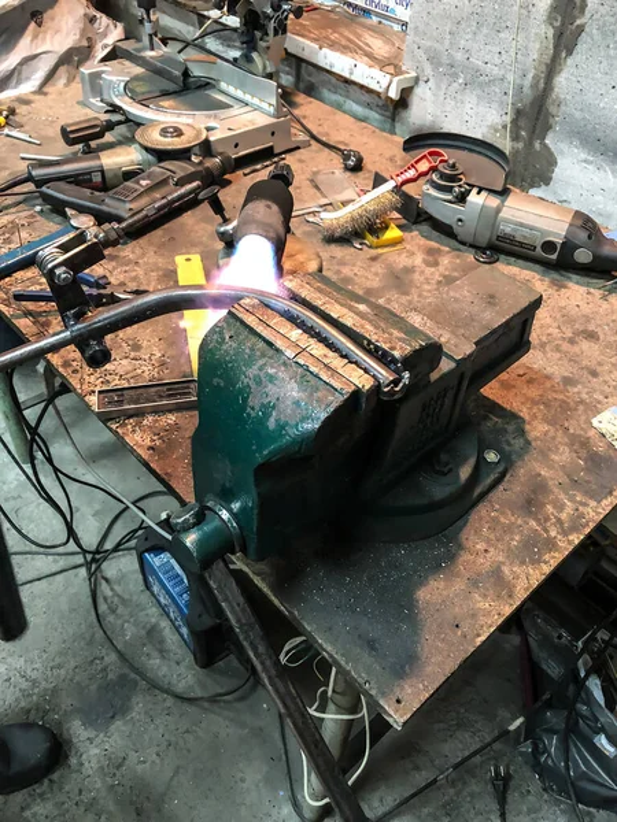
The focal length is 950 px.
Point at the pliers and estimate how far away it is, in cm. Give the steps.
Location: (89, 293)
Endpoints: (13, 296), (146, 292)
Size in pixels = √((146 - 13)² + (296 - 292)²) = 133 px
Real size ≈ 17.0 cm
Depth = focal length · real size / size in pixels = 950 · 17.0 / 133 = 121.4 cm
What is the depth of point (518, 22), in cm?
141.6
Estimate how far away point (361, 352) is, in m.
0.903
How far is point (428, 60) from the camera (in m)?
1.560
